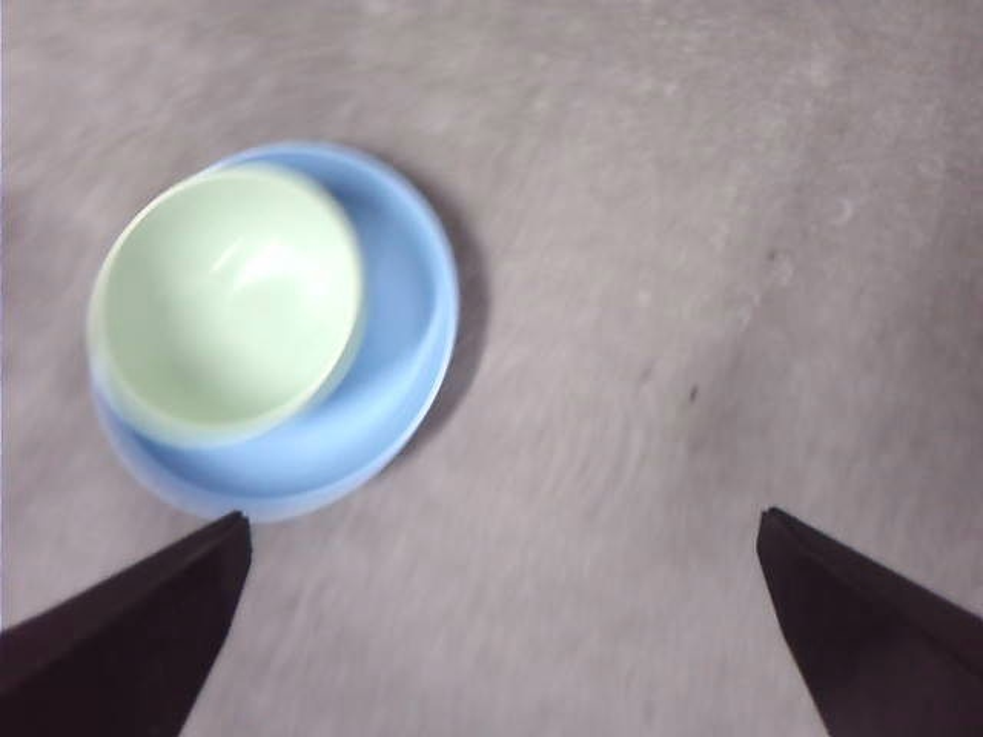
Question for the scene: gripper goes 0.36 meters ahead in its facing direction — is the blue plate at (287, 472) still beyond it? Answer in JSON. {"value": false}
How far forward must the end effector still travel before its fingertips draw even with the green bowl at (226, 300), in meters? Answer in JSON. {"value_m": 0.260}
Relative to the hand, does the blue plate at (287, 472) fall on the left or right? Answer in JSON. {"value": "left"}
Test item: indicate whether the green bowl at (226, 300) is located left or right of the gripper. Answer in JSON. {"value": "left"}
